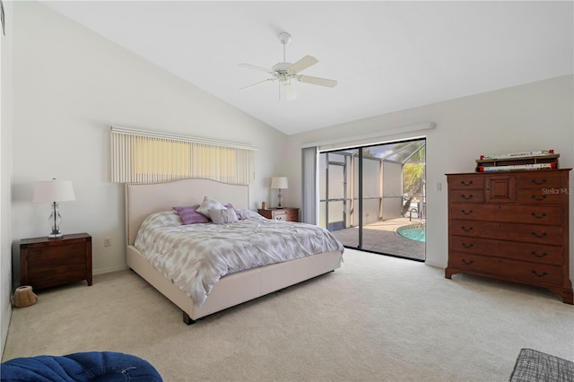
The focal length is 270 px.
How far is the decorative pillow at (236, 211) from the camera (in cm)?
468.2
